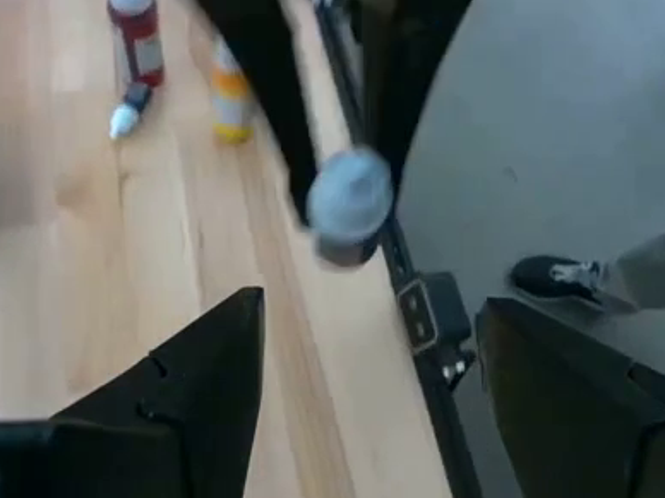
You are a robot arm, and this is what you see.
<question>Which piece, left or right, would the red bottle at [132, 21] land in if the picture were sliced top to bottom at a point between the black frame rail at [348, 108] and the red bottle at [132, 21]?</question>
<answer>left</answer>
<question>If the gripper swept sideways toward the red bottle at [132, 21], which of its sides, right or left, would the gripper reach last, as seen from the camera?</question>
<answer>left</answer>
